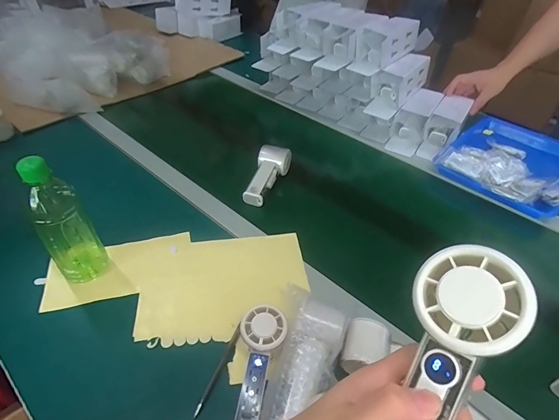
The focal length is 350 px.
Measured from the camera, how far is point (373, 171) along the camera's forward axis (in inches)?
38.96

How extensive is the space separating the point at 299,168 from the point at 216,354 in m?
0.691

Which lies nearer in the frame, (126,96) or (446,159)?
(446,159)

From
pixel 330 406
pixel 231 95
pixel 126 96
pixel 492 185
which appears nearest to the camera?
pixel 330 406

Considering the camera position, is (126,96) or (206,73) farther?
(206,73)

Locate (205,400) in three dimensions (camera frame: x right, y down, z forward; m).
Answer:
(-0.088, 0.227, 0.420)

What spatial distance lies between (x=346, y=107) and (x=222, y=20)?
2.222 feet

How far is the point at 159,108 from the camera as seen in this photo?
110.6 centimetres

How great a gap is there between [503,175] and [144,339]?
0.740 m

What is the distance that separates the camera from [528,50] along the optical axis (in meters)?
0.880

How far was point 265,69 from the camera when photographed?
1.062m

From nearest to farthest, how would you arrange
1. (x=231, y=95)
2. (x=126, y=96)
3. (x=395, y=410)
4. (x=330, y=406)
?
(x=395, y=410) < (x=330, y=406) < (x=126, y=96) < (x=231, y=95)

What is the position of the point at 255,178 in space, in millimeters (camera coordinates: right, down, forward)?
(-47, -62, 693)

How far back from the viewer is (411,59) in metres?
0.931

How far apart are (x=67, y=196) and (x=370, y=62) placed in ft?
2.417

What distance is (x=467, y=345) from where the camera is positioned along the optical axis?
0.596 feet

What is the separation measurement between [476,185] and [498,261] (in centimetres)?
62.1

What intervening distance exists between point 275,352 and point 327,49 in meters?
0.764

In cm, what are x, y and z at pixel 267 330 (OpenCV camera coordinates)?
(-1.5, 14.8, 43.1)

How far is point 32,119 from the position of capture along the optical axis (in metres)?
0.909

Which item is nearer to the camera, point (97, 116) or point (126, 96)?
point (97, 116)

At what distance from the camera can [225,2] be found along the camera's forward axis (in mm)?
1313

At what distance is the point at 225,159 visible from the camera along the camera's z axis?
1.544 m
